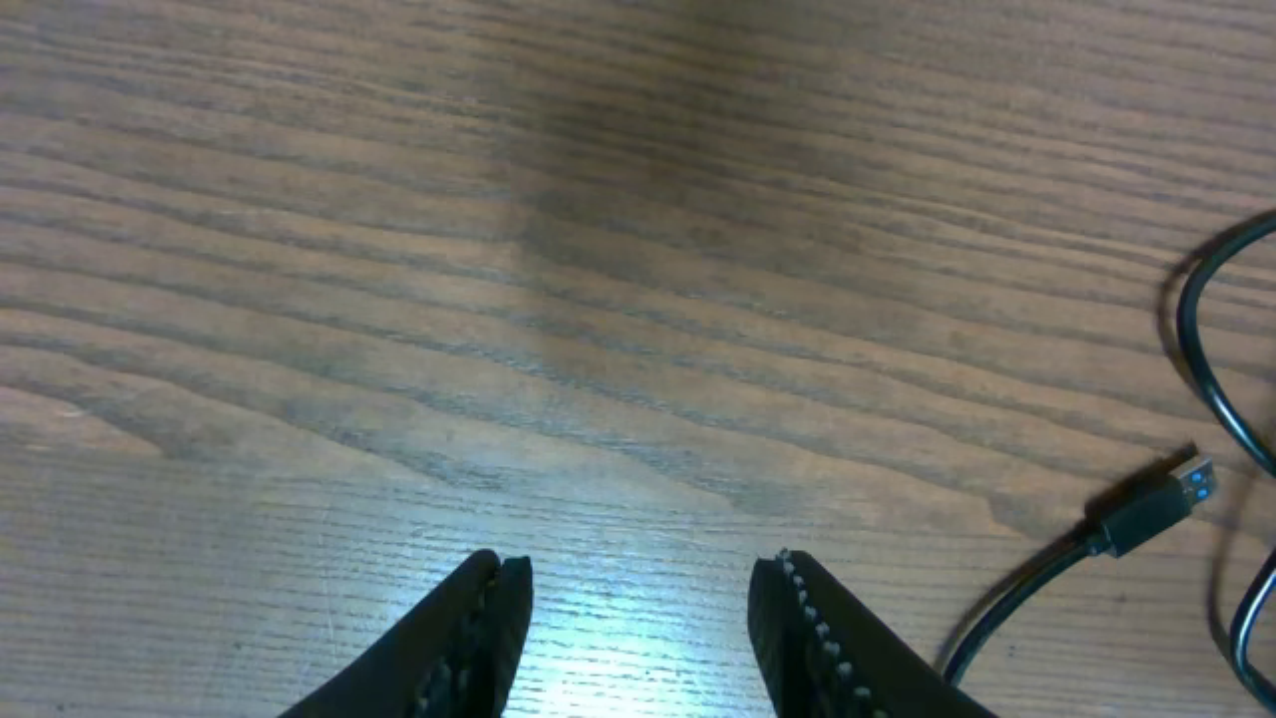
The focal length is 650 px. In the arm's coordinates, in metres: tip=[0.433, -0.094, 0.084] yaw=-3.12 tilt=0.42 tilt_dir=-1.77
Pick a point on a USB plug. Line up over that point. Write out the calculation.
USB plug: pixel (1155, 507)
Going straight down, the gripper lands at: (608, 462)
Gap right in the image ≈ 0.167 m
Gap up in the image ≈ -0.015 m
Image right, in the arm's axes = (cos(yaw), sin(yaw)) = (cos(-3.12), sin(-3.12)) = (-1.000, -0.022)
Image up, in the arm's axes = (-sin(yaw), cos(yaw)) = (0.022, -1.000)
Move = gap right × image right + gap up × image up = 0.167 × (-1.000, -0.022) + (-0.015) × (0.022, -1.000) = (-0.167, 0.011) m
Goal = tip + move = (0.433, -0.094) + (-0.167, 0.011) = (0.266, -0.083) m
Length of the move = √((-0.167)² + 0.011²) = 0.167 m
Lined up before the move (within 0.02 m)? 0.167 ≥ 0.02, so no
